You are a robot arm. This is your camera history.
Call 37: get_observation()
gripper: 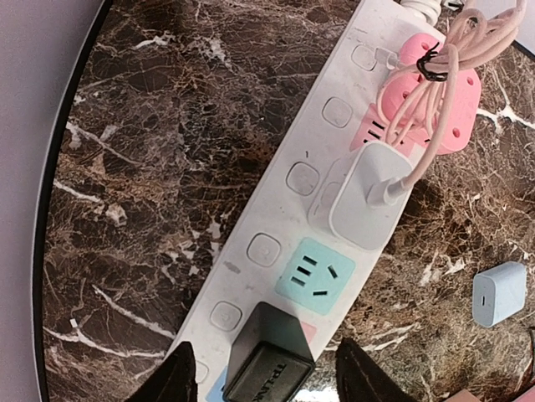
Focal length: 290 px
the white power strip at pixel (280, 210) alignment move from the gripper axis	0.7 centimeters right, then 2.4 centimeters up.
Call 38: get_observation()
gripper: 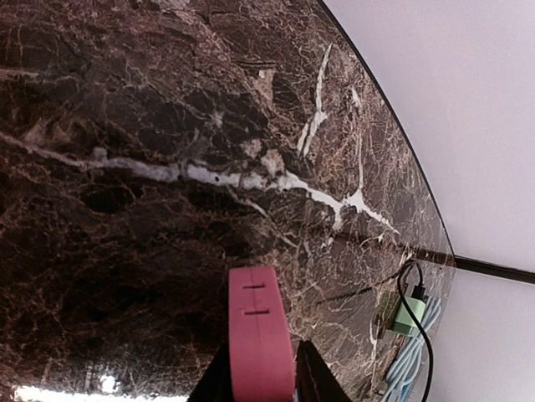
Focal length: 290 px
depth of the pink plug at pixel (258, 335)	7.0 centimeters.
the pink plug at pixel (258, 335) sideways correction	0.3 centimeters left.
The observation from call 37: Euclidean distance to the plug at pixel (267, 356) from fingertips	0.6 centimeters.
